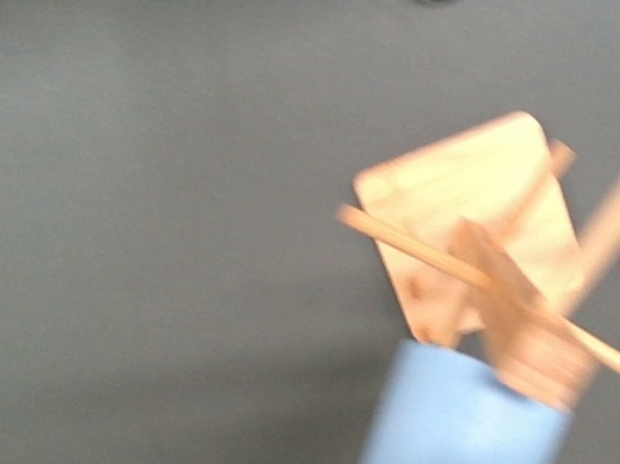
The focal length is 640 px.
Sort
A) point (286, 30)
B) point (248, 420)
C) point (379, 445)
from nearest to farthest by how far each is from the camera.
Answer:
point (379, 445) → point (286, 30) → point (248, 420)

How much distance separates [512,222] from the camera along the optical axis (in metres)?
0.528

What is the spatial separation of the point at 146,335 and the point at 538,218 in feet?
1.214

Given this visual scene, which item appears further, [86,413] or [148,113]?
[86,413]

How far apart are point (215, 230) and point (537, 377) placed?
1.320 ft

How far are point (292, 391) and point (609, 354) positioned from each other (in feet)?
1.125

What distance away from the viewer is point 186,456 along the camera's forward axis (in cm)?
61.7

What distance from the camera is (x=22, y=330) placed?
62.1 centimetres

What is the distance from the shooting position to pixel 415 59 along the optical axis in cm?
53.5

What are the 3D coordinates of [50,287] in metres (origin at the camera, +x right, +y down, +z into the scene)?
(-0.237, 0.053, 0.611)

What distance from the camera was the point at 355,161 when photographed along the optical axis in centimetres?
55.4

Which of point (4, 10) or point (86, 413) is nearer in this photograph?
point (4, 10)

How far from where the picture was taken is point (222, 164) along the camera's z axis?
22.49 inches

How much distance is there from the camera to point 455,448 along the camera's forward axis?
0.238 m

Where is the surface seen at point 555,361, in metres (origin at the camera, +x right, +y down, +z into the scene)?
(0.087, 0.046, 0.215)

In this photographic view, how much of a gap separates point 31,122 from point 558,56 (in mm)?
452

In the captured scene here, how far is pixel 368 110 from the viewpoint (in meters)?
0.546

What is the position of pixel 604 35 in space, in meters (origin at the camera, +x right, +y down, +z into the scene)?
(0.240, -0.161, 0.510)

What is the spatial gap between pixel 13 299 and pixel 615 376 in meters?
0.562

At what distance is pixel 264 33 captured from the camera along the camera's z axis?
551 millimetres

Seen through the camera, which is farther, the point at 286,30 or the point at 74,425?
the point at 74,425

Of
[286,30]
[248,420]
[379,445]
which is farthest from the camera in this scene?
[248,420]

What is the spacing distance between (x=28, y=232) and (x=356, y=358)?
318 mm
